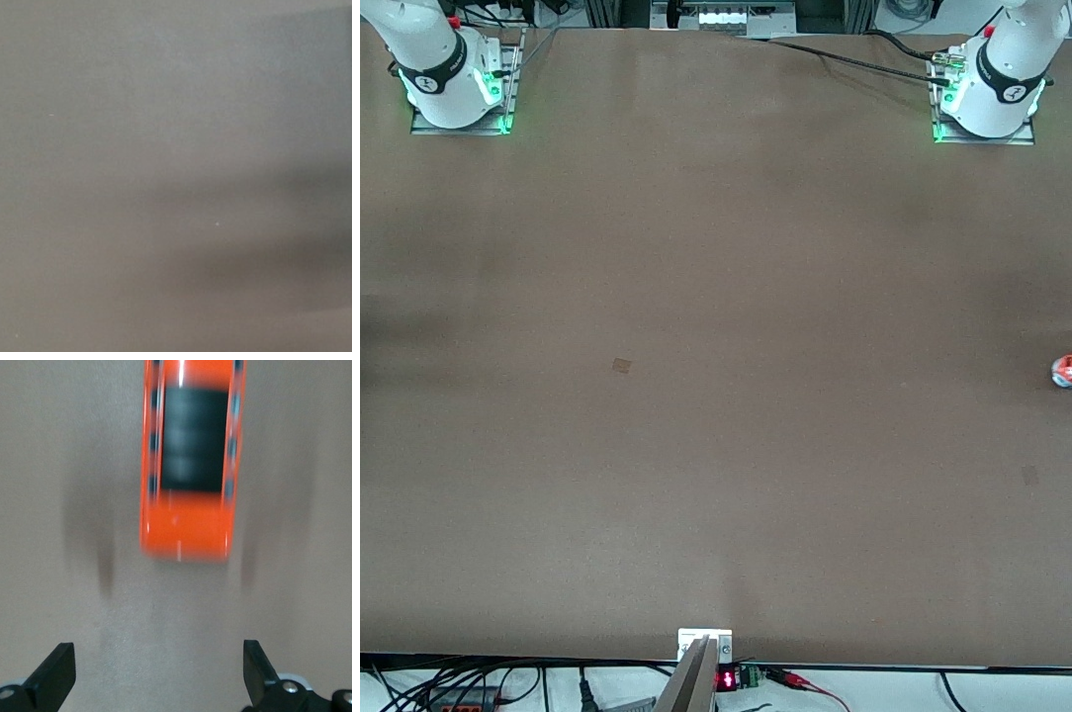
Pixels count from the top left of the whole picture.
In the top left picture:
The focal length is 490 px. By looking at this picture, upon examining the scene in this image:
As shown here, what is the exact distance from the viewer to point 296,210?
536 millimetres

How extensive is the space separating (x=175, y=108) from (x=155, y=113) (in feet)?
0.074

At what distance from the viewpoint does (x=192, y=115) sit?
53.8 cm

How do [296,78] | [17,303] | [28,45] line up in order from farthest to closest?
[17,303]
[28,45]
[296,78]

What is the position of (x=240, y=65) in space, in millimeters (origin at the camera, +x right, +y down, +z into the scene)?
(70, -118, 524)

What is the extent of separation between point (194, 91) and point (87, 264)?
23.4cm

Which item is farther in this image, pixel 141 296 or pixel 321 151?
pixel 141 296

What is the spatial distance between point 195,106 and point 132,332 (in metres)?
0.277

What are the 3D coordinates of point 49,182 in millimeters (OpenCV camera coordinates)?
(-140, 9, 570)

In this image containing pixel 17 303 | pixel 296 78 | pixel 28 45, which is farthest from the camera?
pixel 17 303

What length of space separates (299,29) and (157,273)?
1.023 ft

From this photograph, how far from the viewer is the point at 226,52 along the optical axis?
0.525 m

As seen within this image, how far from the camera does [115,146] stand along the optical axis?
554 mm

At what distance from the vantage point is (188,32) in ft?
1.732

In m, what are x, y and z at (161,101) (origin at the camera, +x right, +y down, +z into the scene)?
(-0.014, -0.080, 0.541)

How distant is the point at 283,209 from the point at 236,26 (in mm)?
202

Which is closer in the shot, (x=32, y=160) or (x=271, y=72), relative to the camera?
(x=271, y=72)

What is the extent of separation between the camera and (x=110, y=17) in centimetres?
53.7

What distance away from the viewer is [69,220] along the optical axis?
0.573 m

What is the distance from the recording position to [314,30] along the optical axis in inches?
20.07

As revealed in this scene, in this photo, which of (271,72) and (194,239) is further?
(194,239)

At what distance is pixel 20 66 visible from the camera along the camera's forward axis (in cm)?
55.7

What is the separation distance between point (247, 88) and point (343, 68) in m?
0.105
